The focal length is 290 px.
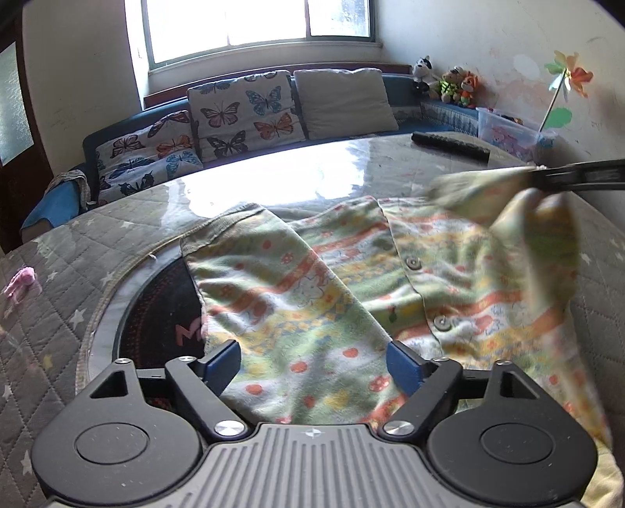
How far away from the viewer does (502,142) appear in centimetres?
116.2

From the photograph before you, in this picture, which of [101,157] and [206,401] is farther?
[101,157]

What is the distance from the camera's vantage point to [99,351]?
0.637 ft

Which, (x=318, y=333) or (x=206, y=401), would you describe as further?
(x=318, y=333)

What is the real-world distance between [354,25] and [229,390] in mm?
3045

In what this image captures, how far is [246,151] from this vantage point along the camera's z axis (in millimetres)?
1434

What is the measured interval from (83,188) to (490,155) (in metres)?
1.697

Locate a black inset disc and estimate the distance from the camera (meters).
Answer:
(163, 312), 0.226 meters

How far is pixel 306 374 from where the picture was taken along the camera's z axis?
15.5 centimetres

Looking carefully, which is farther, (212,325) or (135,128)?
(135,128)

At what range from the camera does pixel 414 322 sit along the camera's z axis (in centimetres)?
19.3

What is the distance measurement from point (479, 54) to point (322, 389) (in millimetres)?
2118

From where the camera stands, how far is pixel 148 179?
1198mm

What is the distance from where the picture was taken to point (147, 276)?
261mm

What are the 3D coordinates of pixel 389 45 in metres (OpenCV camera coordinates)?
(0.666, -2.072, 1.964)

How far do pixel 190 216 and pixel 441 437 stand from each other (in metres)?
0.354

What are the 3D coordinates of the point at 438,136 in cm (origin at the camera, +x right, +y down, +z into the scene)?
(24.2, -27.3, 49.1)

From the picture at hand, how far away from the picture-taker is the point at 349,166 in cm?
41.3
